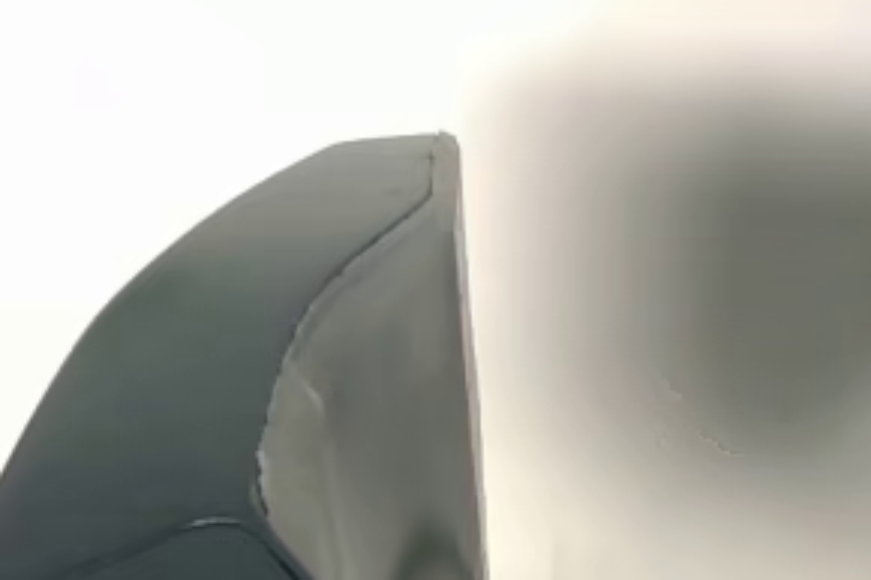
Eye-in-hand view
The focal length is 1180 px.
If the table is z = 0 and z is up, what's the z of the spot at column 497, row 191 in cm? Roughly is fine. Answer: Around 0 cm
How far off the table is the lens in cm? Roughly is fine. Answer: Around 27 cm
